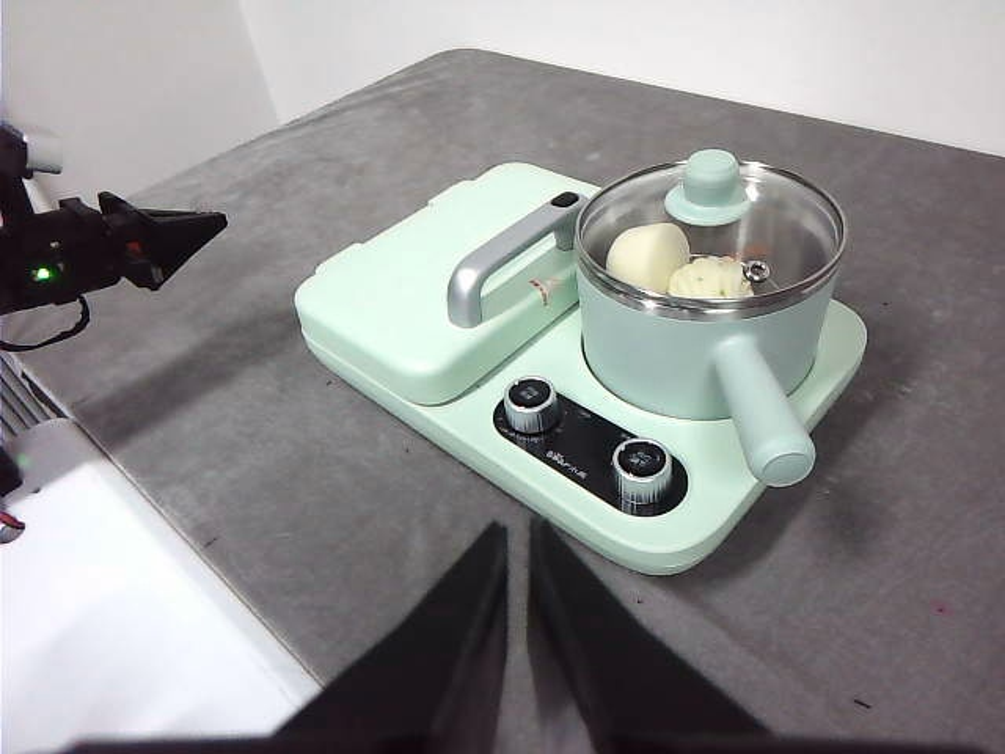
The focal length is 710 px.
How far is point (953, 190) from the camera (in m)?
0.68
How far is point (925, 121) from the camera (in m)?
0.75
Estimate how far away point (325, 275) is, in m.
0.53
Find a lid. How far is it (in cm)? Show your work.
Location: (756, 212)
Opposite edges: (577, 234), (845, 234)
Span in the image = 845 - 577 = 268 px
Physical span ≈ 15.4 cm
Depth = focal length × physical span / span in the image = 710 × 15.4 / 268 = 40.8 cm
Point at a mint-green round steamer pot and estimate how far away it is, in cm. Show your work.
Location: (679, 357)
Opposite edges: (580, 296), (819, 331)
Span in the image = √((819 - 580)² + (331 - 296)²) = 242 px
Physical span ≈ 14.2 cm
Depth = focal length × physical span / span in the image = 710 × 14.2 / 242 = 41.7 cm
